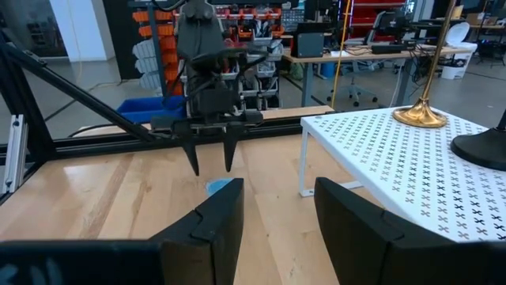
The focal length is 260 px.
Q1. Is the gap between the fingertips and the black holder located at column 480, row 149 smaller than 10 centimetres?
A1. Nope.

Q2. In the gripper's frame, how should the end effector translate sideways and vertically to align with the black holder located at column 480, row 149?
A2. Right 22.1 centimetres and down 4.1 centimetres.

